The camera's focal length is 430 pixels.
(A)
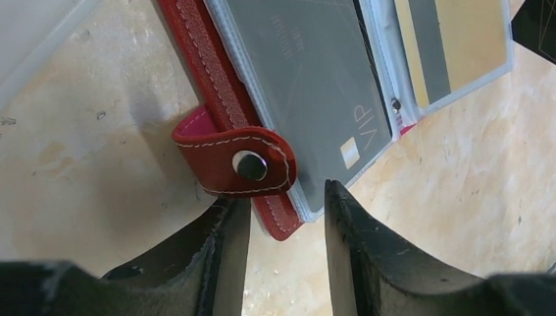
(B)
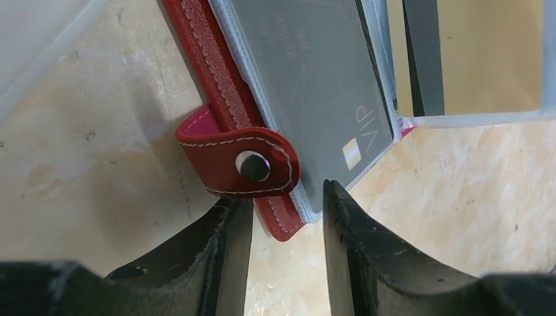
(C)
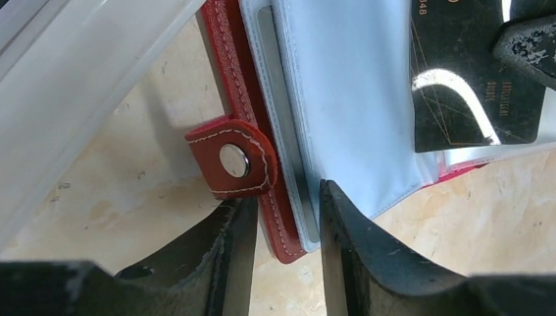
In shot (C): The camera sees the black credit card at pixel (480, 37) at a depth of 6.3 inches.
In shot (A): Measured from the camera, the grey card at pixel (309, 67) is 5.7 inches away.
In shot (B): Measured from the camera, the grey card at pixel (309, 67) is 5.7 inches away.
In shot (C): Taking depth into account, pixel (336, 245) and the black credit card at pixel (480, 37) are 4.4 inches apart.
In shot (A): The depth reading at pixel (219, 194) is 4.9 inches.
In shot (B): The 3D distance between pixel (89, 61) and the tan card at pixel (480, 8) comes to 5.2 inches.
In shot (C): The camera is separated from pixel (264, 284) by 6.6 inches.
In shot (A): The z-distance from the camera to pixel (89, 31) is 4.4 inches.
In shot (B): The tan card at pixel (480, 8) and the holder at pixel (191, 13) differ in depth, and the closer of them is the holder.
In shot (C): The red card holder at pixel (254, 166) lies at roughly 5.0 inches from the camera.
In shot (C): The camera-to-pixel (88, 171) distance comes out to 5.1 inches.
